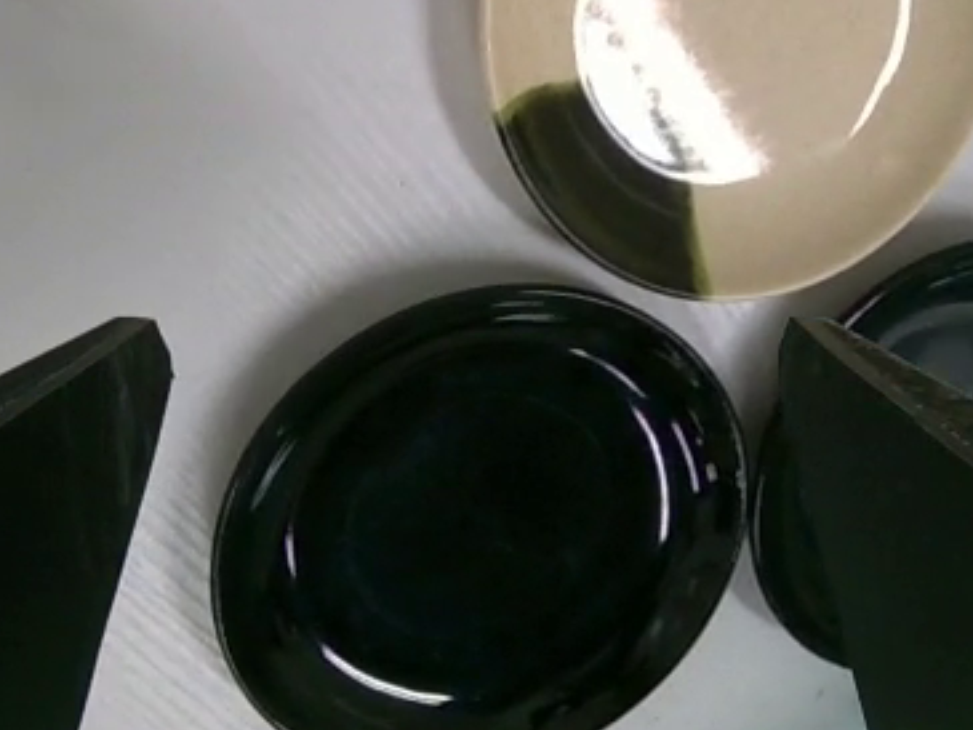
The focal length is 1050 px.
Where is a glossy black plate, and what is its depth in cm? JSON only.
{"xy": [481, 531], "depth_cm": 28.8}
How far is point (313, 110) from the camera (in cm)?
24.9
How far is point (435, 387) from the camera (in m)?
0.267
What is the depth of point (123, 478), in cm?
13.6
